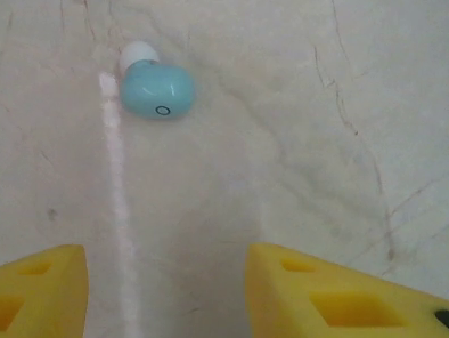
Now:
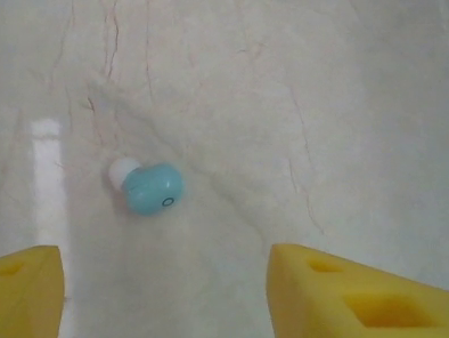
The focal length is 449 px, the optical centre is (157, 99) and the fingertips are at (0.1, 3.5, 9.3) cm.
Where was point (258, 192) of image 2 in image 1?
[273, 87]
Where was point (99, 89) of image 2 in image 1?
out of view
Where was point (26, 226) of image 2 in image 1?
[16, 134]
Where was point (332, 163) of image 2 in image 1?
[370, 48]
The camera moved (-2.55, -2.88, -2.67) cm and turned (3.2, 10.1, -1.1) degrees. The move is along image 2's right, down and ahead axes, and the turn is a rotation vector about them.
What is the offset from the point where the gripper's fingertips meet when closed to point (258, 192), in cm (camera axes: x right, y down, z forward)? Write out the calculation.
Same point in image 1: (273, 87)
Lens distortion: small
With the camera's turn undone = (273, 87) rotated by (-3.2, -10.1, 1.1) degrees = (191, 114)
Parallax in y = 114 − 192 = -78 px
Pixels from centre = 114 − 99 = 15 px
Depth = (focal length × move down − pixels from centre × move ahead) / parallax = (449 × (-2.88) − 15 × (-2.67)) / (-78) = (-1293.12 − (-40.05)) / (-78) = -1253.07 / (-78) = 16.1 cm
Right of the camera = (x − centre x) × depth / focal length = (258 − 157) × 16.1 / 449 = 3.6 cm
Down from the camera = (y − centre y) × depth / focal length = (192 − 99) × 16.1 / 449 = 3.3 cm
Offset = (right, down, depth) − fingertips = (3.6, 3.3, 16.1) − (0.1, 3.5, 9.3) = (3.5, -0.2, 6.8) cm
Would closing now pinch that exact spot? no
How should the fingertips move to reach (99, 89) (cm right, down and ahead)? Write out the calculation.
Same point in image 1: out of view, so can't triangulate
Depth ≈ 17.6 cm
Right of the camera = (x − centre x) × depth / focal length = (99 − 157) × 17.6 / 449 = -2.3 cm
Down from the camera = (y − centre y) × depth / focal length = (89 − 99) × 17.6 / 449 = -0.4 cm
Offset = (right, down, depth) − fingertips = (-2.3, -0.4, 17.6) − (0.1, 3.5, 9.3) = (-2.4, -3.9, 8.3) cm
Would closing now pinch that exact spot? no
